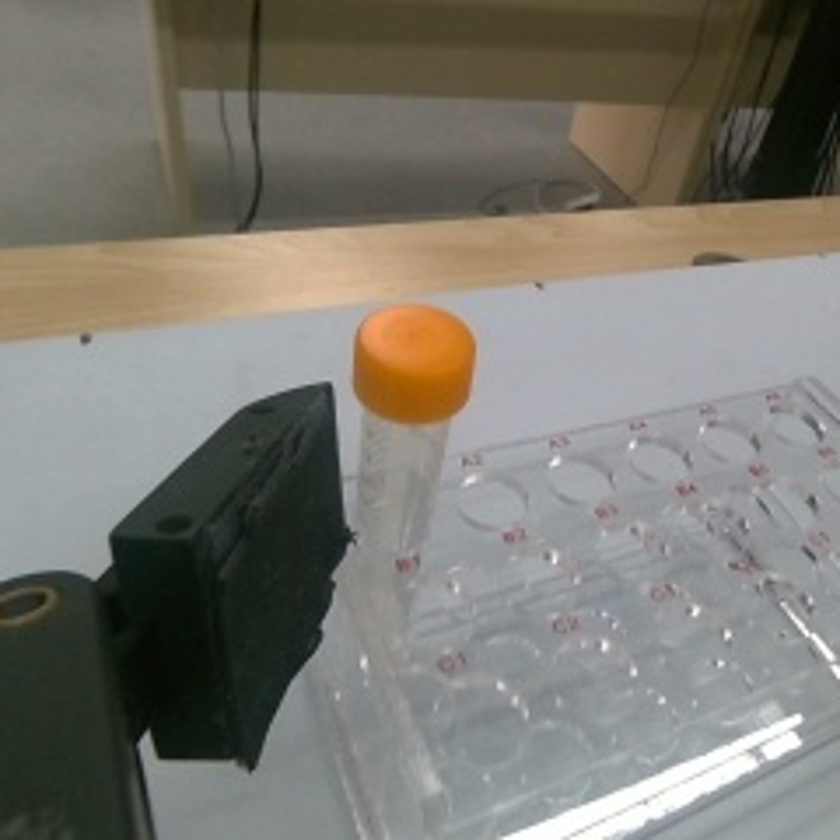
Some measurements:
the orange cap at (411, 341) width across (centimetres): 2.0
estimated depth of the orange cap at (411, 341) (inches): 5.1
